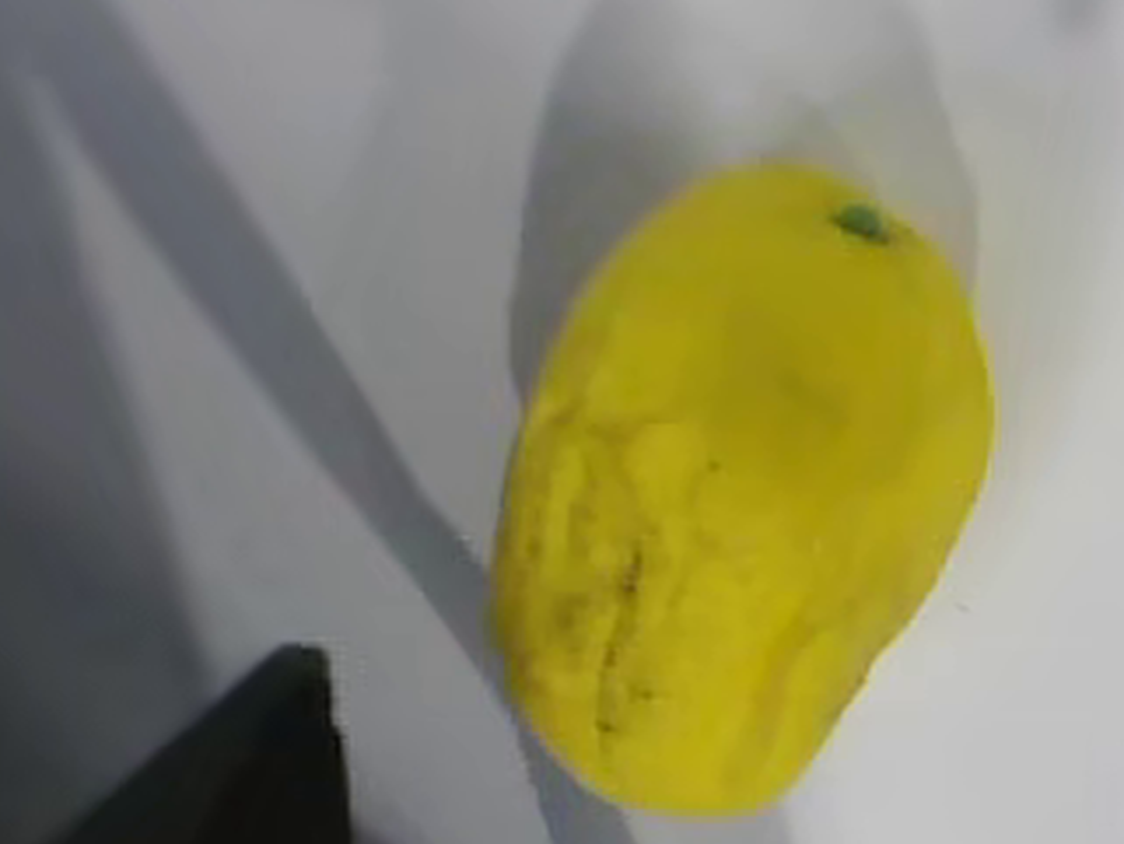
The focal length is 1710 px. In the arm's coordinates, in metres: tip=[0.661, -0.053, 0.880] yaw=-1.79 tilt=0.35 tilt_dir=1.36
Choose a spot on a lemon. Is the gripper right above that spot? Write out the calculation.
Lemon: pixel (744, 478)
Spot straight below the gripper: (904, 467)
Error right in the image ≈ -0.014 m
Error up in the image ≈ -0.001 m
Image right, in the arm's axes = (cos(yaw), sin(yaw)) = (cos(-1.79), sin(-1.79)) = (-0.217, -0.976)
Image up, in the arm's axes = (-sin(yaw), cos(yaw)) = (0.976, -0.217)
Move = error right · image right + error up · image up = -0.014 · (-0.217, -0.976) + (-0.001) · (0.976, -0.217) = (0.002, 0.014) m
New position = tip + move = (0.661, -0.053) + (0.002, 0.014) = (0.663, -0.039) m
Length of the move = √(0.002² + 0.014²) = 0.014 m
Lined up (within 0.02 m)? 0.014 < 0.02, so yes
